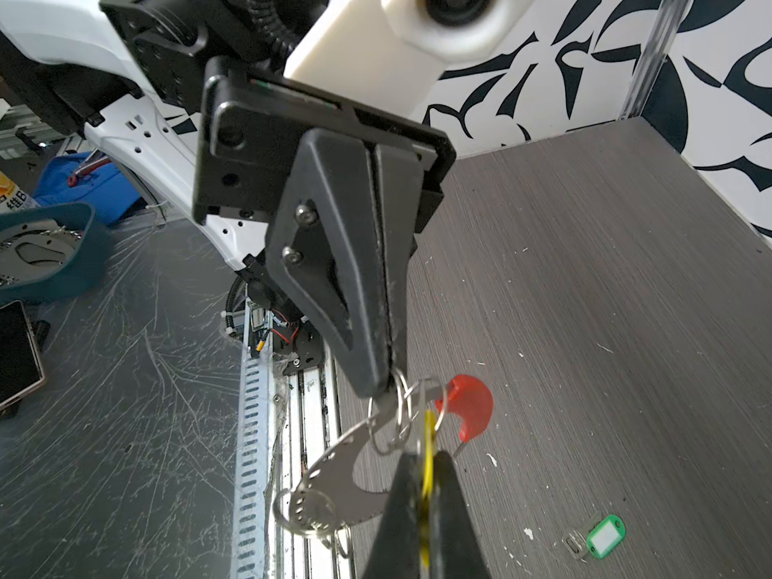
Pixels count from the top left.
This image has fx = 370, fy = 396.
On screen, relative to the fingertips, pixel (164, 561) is lower.
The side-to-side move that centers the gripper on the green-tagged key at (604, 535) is 19.6 cm right.
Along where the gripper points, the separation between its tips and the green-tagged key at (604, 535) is 16.1 cm.
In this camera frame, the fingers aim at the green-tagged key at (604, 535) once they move down.
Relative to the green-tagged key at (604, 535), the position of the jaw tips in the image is higher.
